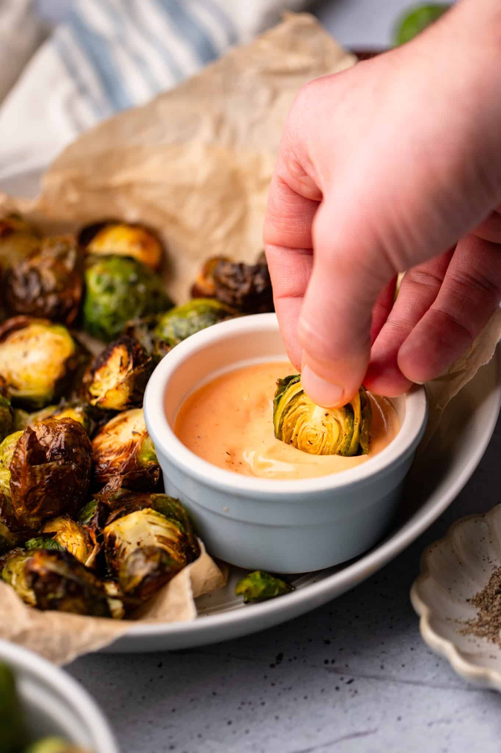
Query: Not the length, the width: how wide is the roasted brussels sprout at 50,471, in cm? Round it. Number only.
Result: 3
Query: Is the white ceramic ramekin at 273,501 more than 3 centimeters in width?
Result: Yes
